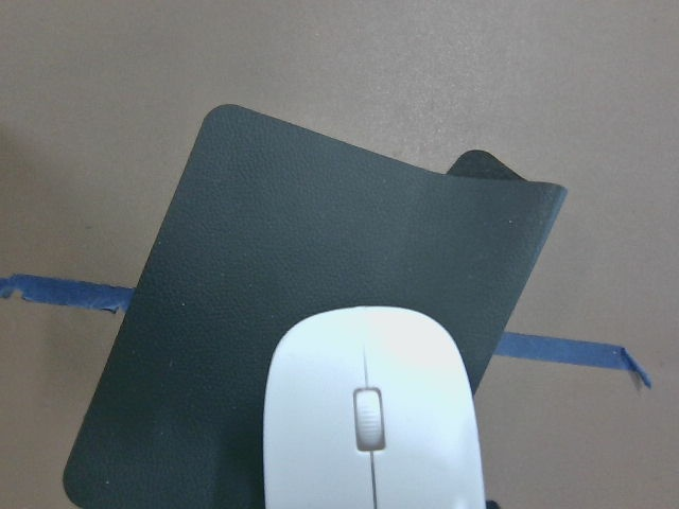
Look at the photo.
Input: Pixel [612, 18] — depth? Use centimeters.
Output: Around 22.4 centimeters
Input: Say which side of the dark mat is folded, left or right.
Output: The right side of the dark mat is folded.
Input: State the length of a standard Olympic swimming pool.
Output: A standard Olympic swimming pool is 50 metres long.
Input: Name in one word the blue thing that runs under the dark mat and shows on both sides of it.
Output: Tape
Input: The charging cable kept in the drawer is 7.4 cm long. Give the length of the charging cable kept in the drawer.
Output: 7.4 cm
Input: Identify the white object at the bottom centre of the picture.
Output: It is a computer mouse with a scroll wheel.
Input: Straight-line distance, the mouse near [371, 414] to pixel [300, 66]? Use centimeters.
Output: Around 14.3 centimeters
